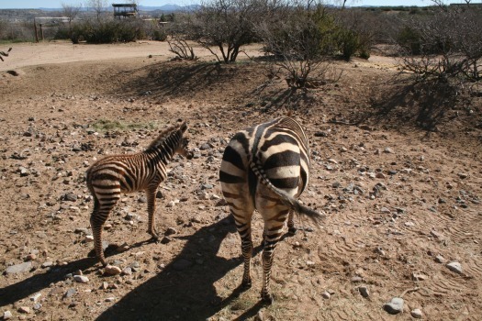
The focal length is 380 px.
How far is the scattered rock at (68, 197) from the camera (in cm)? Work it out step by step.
Edges: (62, 196), (77, 198)
Physical size ≈ 24.6 cm
Size in pixels = √((77 - 62)² + (198 - 196)²) = 15 px
Distance = focal length × physical size / size in pixels = 380 × 24.6 / 15 = 623.2 cm
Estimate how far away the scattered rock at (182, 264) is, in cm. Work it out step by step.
Edges: (173, 268), (191, 261)
Physical size ≈ 24.4 cm
Size in pixels = √((191 - 173)² + (268 - 261)²) = 19 px
Distance = focal length × physical size / size in pixels = 380 × 24.4 / 19 = 488.0 cm
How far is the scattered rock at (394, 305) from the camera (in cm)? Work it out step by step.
Edges: (383, 306), (404, 306)
Physical size ≈ 22.3 cm
Size in pixels = 404 - 383 = 21 px
Distance = focal length × physical size / size in pixels = 380 × 22.3 / 21 = 403.5 cm
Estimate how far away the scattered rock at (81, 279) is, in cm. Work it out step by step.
Edges: (72, 277), (89, 279)
Physical size ≈ 18.7 cm
Size in pixels = √((89 - 72)² + (279 - 277)²) = 17 px
Distance = focal length × physical size / size in pixels = 380 × 18.7 / 17 = 418.0 cm
